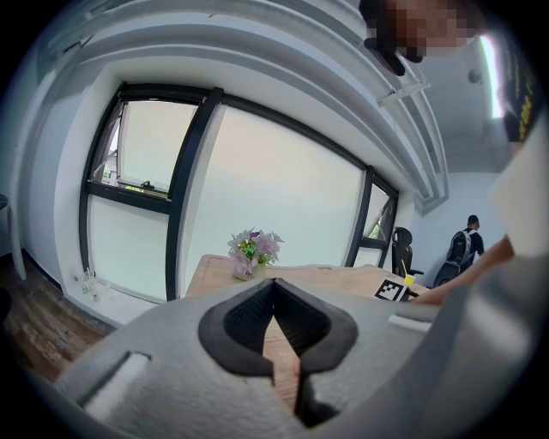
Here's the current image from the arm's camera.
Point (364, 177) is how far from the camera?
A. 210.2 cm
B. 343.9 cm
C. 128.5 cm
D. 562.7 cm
C. 128.5 cm
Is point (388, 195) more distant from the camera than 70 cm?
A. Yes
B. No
A. Yes
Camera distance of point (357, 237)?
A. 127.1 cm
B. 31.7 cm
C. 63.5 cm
A. 127.1 cm
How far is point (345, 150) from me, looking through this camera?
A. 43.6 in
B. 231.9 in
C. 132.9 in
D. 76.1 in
A. 43.6 in
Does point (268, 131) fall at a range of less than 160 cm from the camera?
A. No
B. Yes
B. Yes
